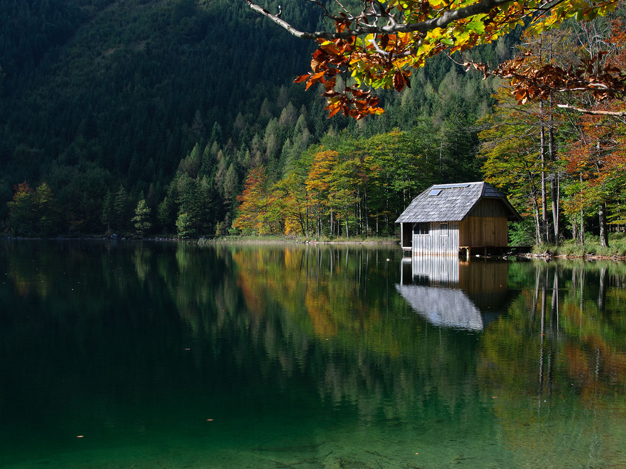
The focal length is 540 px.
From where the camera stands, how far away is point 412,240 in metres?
35.2

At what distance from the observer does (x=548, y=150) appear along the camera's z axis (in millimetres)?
34070

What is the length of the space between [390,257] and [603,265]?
446 inches

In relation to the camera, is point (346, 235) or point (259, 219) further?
point (259, 219)

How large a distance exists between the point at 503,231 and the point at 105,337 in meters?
26.9

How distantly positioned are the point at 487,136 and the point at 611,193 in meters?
10.7

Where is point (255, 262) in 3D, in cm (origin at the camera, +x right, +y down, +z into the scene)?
(-305, 149, 2897)

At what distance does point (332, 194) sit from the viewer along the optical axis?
187 feet

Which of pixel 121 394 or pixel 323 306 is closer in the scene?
pixel 121 394

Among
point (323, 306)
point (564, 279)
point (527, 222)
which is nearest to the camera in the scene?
point (323, 306)

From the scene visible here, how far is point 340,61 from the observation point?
3695 mm

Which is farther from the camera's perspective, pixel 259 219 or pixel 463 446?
pixel 259 219

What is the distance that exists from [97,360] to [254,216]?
2586 inches

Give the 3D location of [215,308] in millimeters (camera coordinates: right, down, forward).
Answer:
(-2276, 1734, 12685)

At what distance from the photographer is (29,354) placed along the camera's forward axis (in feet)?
27.6

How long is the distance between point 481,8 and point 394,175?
52536 millimetres

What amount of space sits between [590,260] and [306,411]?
80.4ft

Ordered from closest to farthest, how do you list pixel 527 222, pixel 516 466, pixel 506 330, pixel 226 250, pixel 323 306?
pixel 516 466
pixel 506 330
pixel 323 306
pixel 527 222
pixel 226 250

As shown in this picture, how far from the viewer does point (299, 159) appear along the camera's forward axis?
6708cm

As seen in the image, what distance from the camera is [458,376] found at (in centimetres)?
690

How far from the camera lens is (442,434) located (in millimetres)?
5103

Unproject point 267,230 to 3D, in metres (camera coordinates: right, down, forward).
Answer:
(-5.92, -0.57, 71.27)

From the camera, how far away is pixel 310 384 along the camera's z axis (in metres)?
6.72
